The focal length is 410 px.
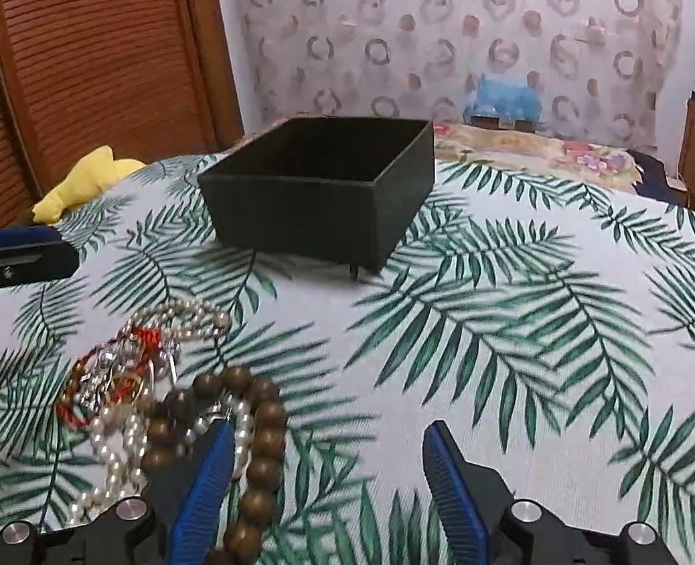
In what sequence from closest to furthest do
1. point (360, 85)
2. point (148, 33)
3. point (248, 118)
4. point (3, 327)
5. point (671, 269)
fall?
point (671, 269), point (3, 327), point (148, 33), point (360, 85), point (248, 118)

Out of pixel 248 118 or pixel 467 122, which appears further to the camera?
pixel 248 118

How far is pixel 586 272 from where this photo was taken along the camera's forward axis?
0.739 ft

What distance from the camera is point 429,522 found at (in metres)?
0.126

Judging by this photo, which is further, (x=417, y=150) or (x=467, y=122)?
(x=467, y=122)

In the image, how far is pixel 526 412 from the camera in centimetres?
15.7

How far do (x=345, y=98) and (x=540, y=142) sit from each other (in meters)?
1.213

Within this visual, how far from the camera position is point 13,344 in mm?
235

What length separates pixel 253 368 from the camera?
0.195 m

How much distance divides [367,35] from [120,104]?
1.374 metres

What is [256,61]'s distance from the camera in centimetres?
213.9

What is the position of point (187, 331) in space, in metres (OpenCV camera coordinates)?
(-0.091, 0.026, 0.221)

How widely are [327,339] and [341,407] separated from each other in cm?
4.3

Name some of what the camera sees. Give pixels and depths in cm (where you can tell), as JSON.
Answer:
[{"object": "blue plush", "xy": [505, 101], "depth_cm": 178.2}, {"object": "red cord bracelet", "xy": [110, 385]}, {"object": "brown wooden bead bracelet", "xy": [258, 446]}, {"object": "yellow plush toy", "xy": [84, 188], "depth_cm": 66.2}, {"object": "open dark box", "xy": [325, 191], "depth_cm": 22.4}, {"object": "pearl strand", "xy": [184, 315]}]

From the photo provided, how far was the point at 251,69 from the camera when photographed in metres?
2.180

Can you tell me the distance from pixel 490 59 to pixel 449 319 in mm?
2027

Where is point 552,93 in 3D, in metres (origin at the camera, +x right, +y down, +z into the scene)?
(1.008, -0.957, 1.712)

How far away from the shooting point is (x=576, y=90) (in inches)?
64.62
